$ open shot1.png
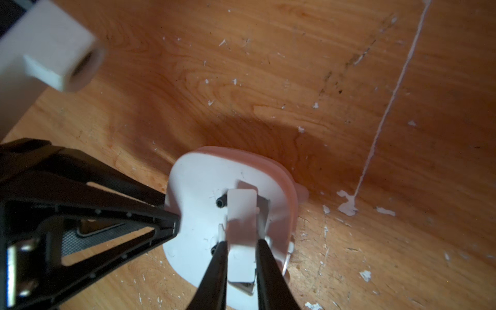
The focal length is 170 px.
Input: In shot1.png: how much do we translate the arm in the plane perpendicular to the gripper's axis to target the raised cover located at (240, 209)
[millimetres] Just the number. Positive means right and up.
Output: -2, 17
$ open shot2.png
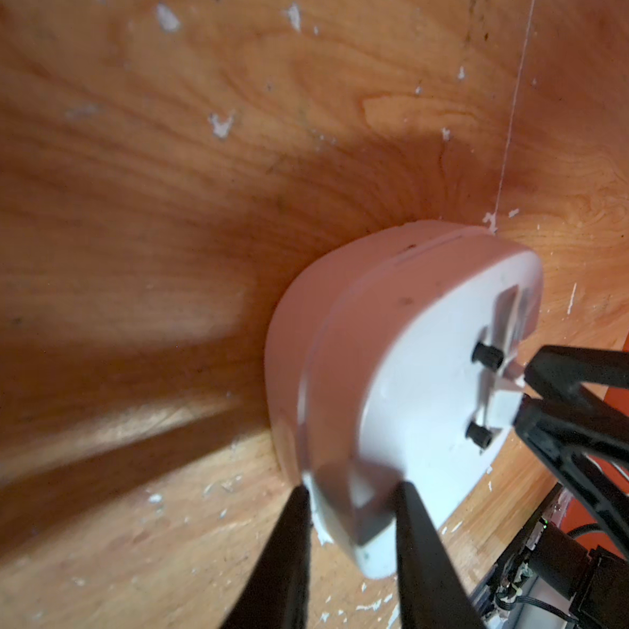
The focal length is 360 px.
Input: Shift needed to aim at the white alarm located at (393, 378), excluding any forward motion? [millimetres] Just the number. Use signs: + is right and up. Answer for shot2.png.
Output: 9, 36
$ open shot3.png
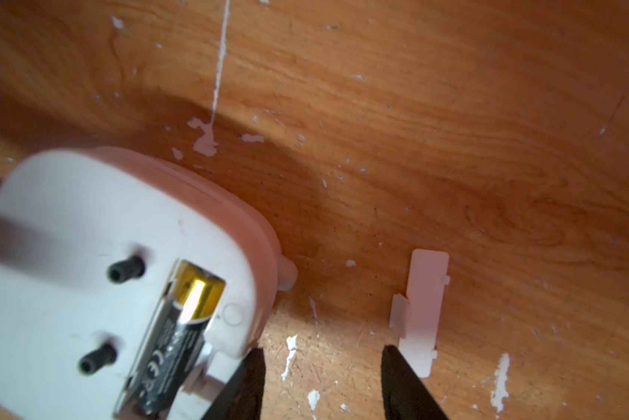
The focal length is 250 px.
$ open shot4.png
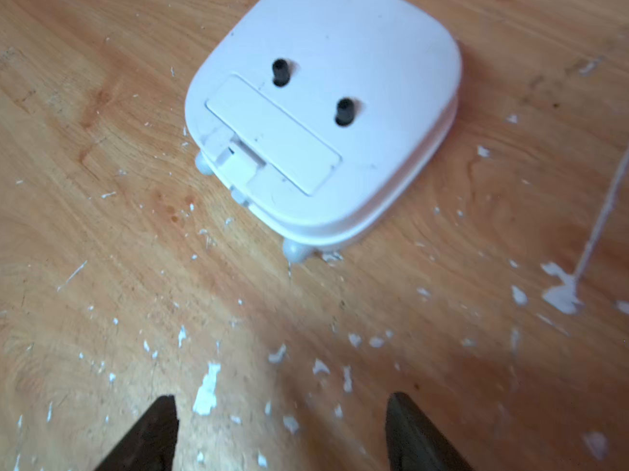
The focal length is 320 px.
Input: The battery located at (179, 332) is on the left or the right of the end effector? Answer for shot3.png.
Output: left
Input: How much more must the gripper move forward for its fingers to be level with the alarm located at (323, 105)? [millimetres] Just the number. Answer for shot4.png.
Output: 62
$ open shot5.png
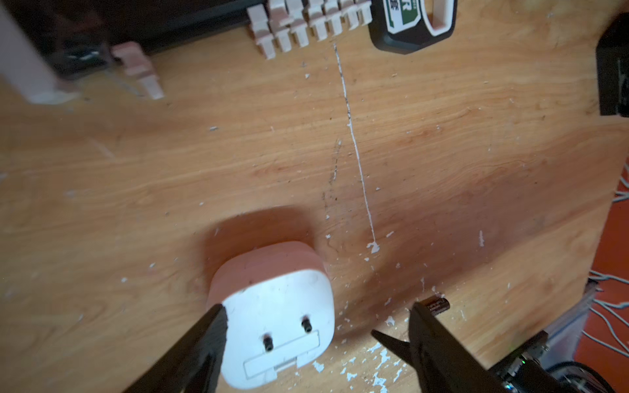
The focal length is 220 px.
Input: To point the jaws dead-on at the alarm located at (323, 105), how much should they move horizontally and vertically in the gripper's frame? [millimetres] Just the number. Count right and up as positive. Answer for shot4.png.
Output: 14, 72
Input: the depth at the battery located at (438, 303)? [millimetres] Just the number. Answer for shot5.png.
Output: 282
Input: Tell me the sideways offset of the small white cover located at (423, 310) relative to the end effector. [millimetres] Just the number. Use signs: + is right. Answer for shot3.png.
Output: 47
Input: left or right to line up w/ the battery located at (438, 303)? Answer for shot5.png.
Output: right
